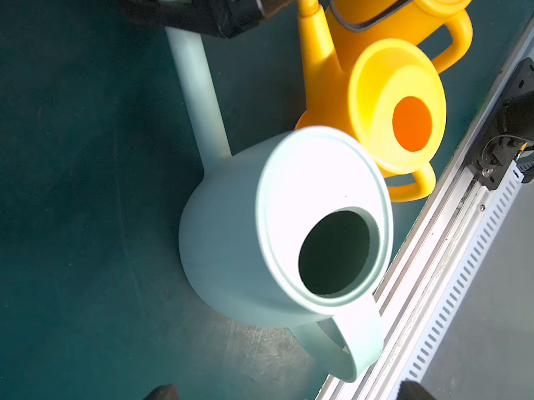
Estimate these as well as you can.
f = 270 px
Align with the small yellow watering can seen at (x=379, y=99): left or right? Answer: right
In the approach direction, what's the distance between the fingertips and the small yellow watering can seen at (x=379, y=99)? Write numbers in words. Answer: fifteen centimetres
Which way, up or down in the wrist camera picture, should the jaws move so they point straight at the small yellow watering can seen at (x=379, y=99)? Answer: up
